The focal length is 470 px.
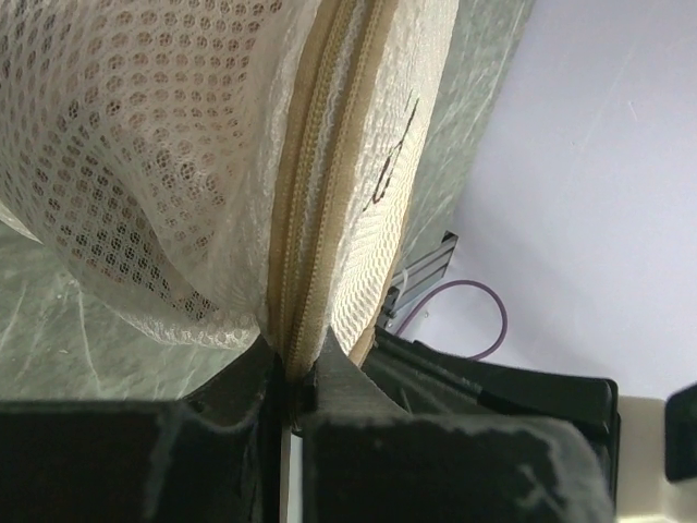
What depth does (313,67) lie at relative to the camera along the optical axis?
80 millimetres

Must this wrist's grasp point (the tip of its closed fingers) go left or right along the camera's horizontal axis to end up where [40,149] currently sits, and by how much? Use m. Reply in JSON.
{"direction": "left", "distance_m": 0.059}

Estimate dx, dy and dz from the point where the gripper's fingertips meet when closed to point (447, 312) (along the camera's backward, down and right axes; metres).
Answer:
(-0.612, 0.063, 0.171)

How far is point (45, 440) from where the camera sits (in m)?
0.03

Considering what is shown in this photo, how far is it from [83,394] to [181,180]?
196mm

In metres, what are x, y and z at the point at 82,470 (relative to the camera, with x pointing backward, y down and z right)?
(-0.030, 0.014, -0.018)

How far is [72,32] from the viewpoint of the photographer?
9.8 centimetres

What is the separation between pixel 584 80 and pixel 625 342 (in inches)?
13.25

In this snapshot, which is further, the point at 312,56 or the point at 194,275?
the point at 194,275

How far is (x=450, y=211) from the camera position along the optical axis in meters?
0.64

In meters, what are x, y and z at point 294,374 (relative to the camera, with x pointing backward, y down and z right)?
(-0.094, 0.023, -0.011)

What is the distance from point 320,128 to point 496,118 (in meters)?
0.61

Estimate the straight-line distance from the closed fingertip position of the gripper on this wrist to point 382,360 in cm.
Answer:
7.1

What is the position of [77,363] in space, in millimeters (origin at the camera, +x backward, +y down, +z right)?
(-230, 52, -138)

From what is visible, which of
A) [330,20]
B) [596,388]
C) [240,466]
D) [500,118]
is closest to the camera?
[240,466]

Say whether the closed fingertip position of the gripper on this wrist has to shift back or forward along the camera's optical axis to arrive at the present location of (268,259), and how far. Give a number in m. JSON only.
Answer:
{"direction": "back", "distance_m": 0.055}

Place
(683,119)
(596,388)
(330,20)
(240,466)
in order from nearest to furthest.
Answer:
(240,466)
(330,20)
(596,388)
(683,119)

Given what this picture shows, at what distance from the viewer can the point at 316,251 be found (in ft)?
0.29

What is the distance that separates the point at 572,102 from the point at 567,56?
0.179 ft

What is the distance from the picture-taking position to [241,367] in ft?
0.31

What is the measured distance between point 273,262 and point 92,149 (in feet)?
0.17

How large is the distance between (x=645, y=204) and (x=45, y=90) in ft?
2.08

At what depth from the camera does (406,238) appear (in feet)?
1.79

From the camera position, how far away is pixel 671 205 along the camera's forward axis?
1.839 ft

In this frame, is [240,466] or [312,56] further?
[312,56]

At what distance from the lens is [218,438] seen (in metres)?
0.04

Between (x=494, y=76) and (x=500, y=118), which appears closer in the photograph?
(x=494, y=76)
